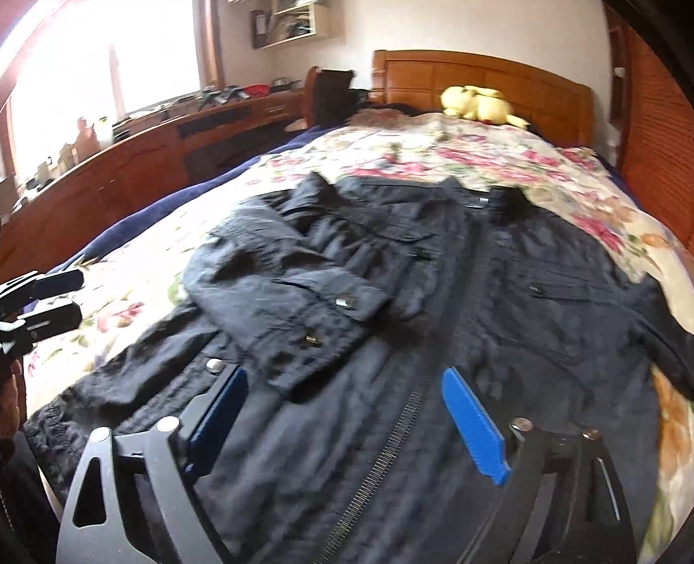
> What's the depth of the long desk at (127,171) in this frame, in cm?
About 77.2cm.
> Please identify which of the surface at (372,376) and the chair at (334,101) is nearest the camera.
That's the surface at (372,376).
> What distance is the surface at (403,67) from the camera at, in cm?
About 130.2cm.
> What depth would a depth sensor at the camera report for the surface at (279,214), in cm?
Looks like 37.0cm.
> How far away from the viewer does the surface at (445,487) sit, in cm?
Maybe 12.0cm.
